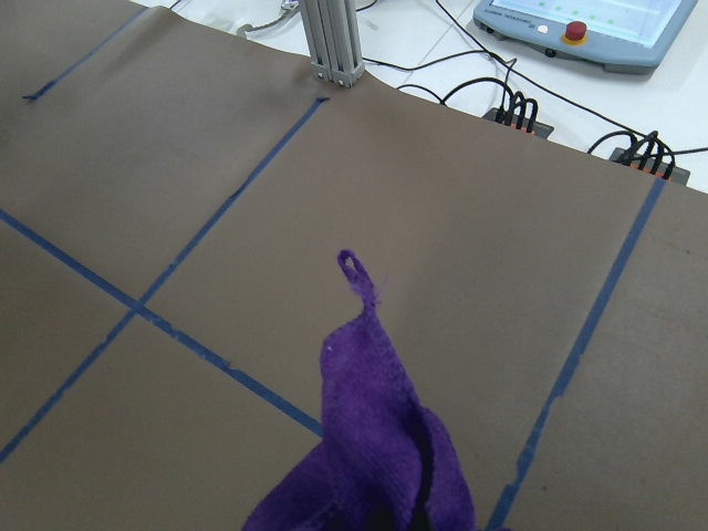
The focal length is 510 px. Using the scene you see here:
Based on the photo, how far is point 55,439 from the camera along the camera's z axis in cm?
47.1

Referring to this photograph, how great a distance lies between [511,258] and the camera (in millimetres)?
508

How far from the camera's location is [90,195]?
2.068ft

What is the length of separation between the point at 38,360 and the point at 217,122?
0.351m

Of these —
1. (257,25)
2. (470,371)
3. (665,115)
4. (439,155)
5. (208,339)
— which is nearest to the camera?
(470,371)

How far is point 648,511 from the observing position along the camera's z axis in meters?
0.381

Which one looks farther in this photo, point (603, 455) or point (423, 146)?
point (423, 146)

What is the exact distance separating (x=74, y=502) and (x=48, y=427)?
0.080m

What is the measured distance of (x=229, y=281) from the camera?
53.8cm

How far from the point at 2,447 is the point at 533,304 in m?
0.513

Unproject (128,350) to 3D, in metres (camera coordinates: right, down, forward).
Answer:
(-0.226, 0.086, 0.511)

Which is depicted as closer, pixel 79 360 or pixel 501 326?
pixel 501 326

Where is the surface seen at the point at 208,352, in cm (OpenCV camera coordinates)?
(-14.3, 8.6, 49.8)

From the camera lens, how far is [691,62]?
2.462ft

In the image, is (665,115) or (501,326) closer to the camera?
(501,326)

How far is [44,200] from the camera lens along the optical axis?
2.087 ft

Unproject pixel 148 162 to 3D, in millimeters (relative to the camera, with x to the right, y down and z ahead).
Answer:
(-262, -129, 649)

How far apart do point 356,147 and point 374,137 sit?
2.6cm

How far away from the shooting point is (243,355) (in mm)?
491

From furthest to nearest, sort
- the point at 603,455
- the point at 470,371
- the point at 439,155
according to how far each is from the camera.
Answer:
1. the point at 439,155
2. the point at 470,371
3. the point at 603,455

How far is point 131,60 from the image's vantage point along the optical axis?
0.769m

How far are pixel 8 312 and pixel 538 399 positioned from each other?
549 millimetres

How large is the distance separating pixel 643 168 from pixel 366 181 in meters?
0.344
